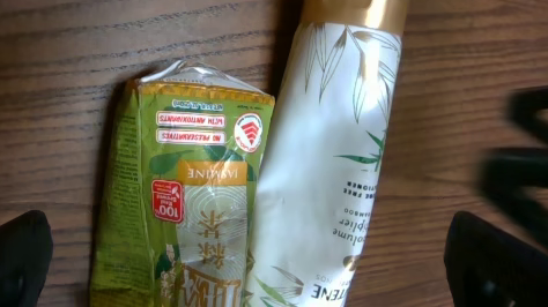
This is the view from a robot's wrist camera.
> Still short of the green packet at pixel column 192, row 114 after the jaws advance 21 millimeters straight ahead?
Yes.
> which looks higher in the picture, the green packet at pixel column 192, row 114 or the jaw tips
The green packet at pixel column 192, row 114 is higher in the picture.
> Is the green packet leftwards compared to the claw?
Yes.
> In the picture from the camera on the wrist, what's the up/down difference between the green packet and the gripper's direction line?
Shift 10 millimeters up to line up.
